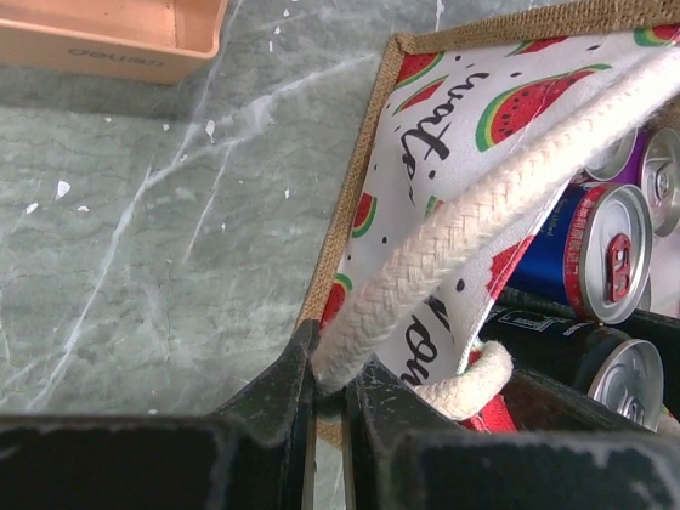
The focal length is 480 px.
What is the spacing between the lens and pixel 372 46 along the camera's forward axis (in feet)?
0.881

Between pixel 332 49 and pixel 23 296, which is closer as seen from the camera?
pixel 23 296

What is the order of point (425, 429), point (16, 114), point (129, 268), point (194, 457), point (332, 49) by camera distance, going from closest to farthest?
point (194, 457) < point (425, 429) < point (16, 114) < point (129, 268) < point (332, 49)

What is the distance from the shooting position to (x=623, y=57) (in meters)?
0.166

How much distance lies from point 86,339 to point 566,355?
18.2 centimetres

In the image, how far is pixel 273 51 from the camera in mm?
233

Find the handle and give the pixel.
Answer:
(483, 239)

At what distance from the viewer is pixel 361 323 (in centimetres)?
8.3

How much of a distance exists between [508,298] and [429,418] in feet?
0.408

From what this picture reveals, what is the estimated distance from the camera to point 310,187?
0.251m

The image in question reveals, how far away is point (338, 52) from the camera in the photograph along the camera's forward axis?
0.255 meters

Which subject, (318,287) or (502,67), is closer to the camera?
(502,67)

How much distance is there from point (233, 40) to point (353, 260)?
11.8 centimetres

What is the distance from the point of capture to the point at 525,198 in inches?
3.02

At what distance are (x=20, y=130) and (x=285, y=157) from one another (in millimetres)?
113

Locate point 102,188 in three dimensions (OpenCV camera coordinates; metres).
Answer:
(-0.096, -0.027, 0.192)

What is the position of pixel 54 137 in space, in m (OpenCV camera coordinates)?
(-0.109, -0.045, 0.181)

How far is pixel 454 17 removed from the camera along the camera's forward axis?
0.306 m
